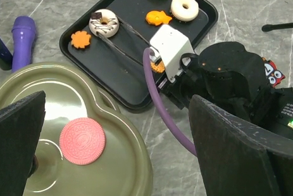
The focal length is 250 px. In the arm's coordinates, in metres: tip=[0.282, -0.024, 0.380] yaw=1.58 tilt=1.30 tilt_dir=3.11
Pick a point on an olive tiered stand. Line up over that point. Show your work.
Olive tiered stand: at (115, 195)
Spot straight below the gripper: (106, 129)
Error right in the image ≈ 0.012 m
Error up in the image ≈ -0.059 m
Image right, in the arm's axes = (cos(yaw), sin(yaw)) = (cos(1.58), sin(1.58)) = (-0.009, 1.000)
Image up, in the arm's axes = (-sin(yaw), cos(yaw)) = (-1.000, -0.009)
Move = error right · image right + error up · image up = 0.012 · (-0.009, 1.000) + (-0.059) · (-1.000, -0.009) = (0.059, 0.013) m
New position = tip + move = (0.282, -0.024) + (0.059, 0.013) = (0.341, -0.011) m
Distance to move = √(0.059² + 0.013²) = 0.060 m
Already lined up (within 0.02 m)? 0.060 ≥ 0.02, so no
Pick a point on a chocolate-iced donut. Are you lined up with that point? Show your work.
Chocolate-iced donut: at (105, 23)
Spot straight below the gripper: (106, 129)
Error right in the image ≈ 0.000 m
Error up in the image ≈ 0.272 m
Image right, in the arm's axes = (cos(yaw), sin(yaw)) = (cos(1.58), sin(1.58)) = (-0.009, 1.000)
Image up, in the arm's axes = (-sin(yaw), cos(yaw)) = (-1.000, -0.009)
Move = error right · image right + error up · image up = 0.000 · (-0.009, 1.000) + 0.272 · (-1.000, -0.009) = (-0.272, -0.002) m
New position = tip + move = (0.282, -0.024) + (-0.272, -0.002) = (0.010, -0.026) m
Distance to move = √((-0.272)² + (-0.002)²) = 0.272 m
Lined up (within 0.02 m)? 0.272 ≥ 0.02, so no
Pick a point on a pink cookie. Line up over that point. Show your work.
Pink cookie: at (82, 140)
Spot straight below the gripper: (106, 129)
Error right in the image ≈ -0.022 m
Error up in the image ≈ -0.011 m
Image right, in the arm's axes = (cos(yaw), sin(yaw)) = (cos(1.58), sin(1.58)) = (-0.009, 1.000)
Image up, in the arm's axes = (-sin(yaw), cos(yaw)) = (-1.000, -0.009)
Move = error right · image right + error up · image up = -0.022 · (-0.009, 1.000) + (-0.011) · (-1.000, -0.009) = (0.011, -0.022) m
New position = tip + move = (0.282, -0.024) + (0.011, -0.022) = (0.293, -0.046) m
Distance to move = √(0.011² + (-0.022)²) = 0.025 m
Already lined up (within 0.02 m)? 0.025 ≥ 0.02, so no
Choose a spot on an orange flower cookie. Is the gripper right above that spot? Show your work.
Orange flower cookie: at (81, 39)
Spot straight below the gripper: (106, 129)
Error right in the image ≈ -0.051 m
Error up in the image ≈ 0.235 m
Image right, in the arm's axes = (cos(yaw), sin(yaw)) = (cos(1.58), sin(1.58)) = (-0.009, 1.000)
Image up, in the arm's axes = (-sin(yaw), cos(yaw)) = (-1.000, -0.009)
Move = error right · image right + error up · image up = -0.051 · (-0.009, 1.000) + 0.235 · (-1.000, -0.009) = (-0.235, -0.053) m
New position = tip + move = (0.282, -0.024) + (-0.235, -0.053) = (0.047, -0.077) m
Distance to move = √((-0.235)² + (-0.053)²) = 0.241 m
Lined up (within 0.02 m)? 0.241 ≥ 0.02, so no
